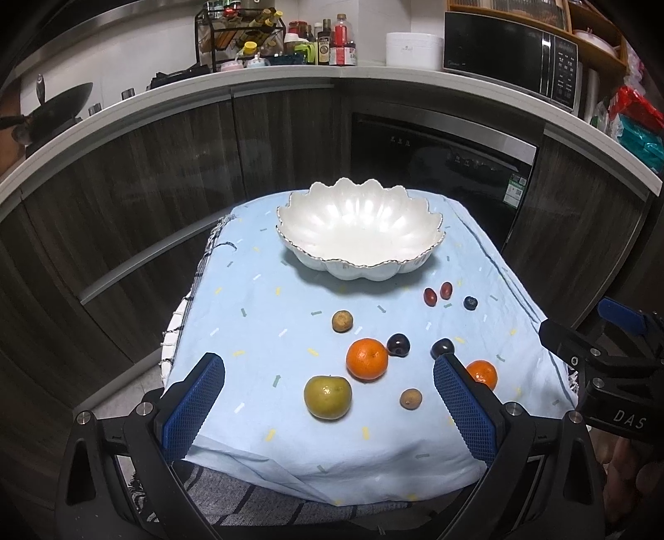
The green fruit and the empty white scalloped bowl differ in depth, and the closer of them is the green fruit.
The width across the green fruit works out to 46 mm.
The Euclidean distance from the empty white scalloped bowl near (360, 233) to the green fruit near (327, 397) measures 330 mm.
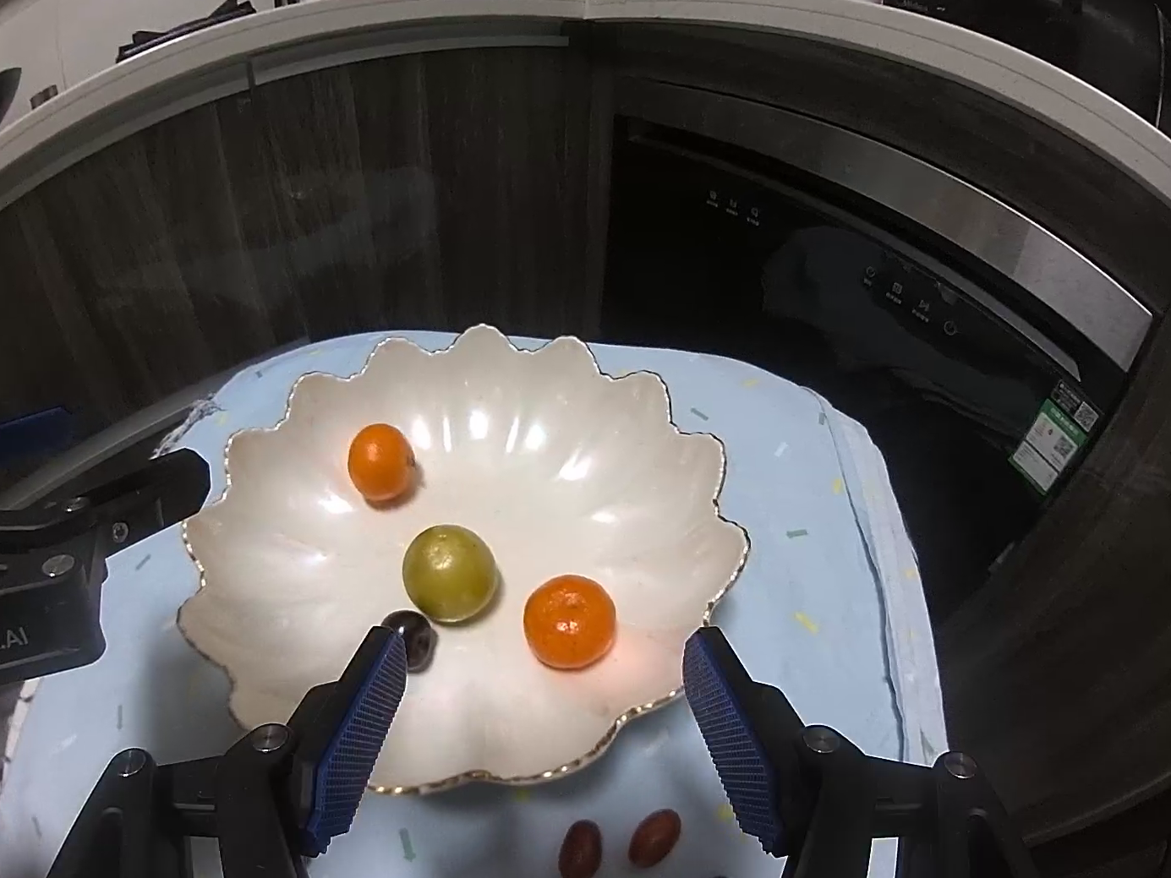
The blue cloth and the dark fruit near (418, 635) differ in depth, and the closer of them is the dark fruit.
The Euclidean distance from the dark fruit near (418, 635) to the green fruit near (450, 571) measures 35 mm.
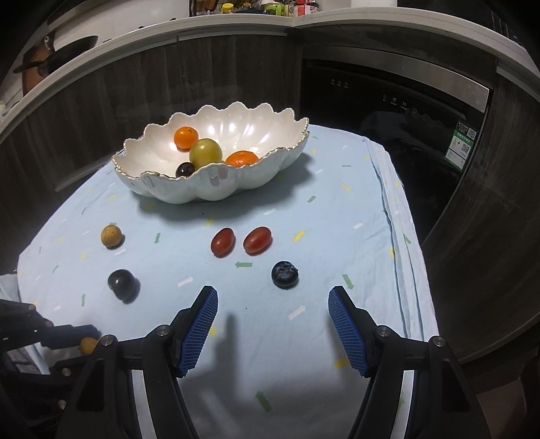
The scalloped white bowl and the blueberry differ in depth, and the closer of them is the blueberry.
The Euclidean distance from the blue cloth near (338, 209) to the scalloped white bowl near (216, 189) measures 133 mm.
